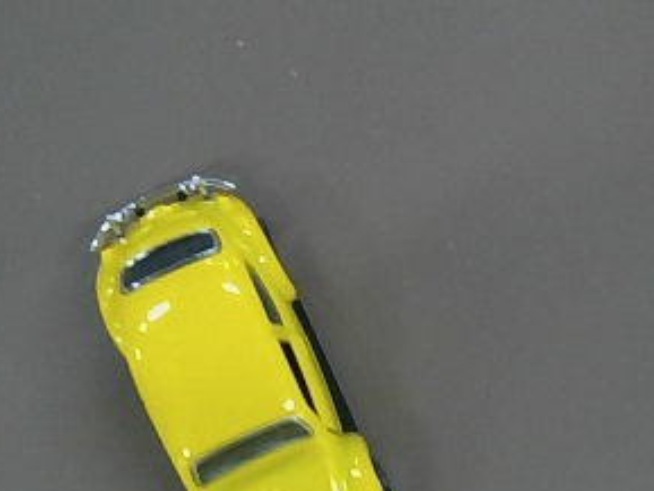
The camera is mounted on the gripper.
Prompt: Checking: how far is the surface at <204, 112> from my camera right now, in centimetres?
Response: The surface at <204, 112> sits about 29.8 cm away.

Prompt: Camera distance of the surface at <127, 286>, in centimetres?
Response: Depth: 27.2 cm.

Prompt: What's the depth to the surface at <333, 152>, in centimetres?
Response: It's about 29.1 cm away.

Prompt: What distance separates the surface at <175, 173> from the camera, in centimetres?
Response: Roughly 29.7 cm.

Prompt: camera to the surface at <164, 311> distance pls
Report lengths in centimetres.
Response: 26.7 cm, roughly.

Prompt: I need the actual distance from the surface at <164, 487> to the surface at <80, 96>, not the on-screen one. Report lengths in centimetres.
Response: About 11.1 cm, straight-line.

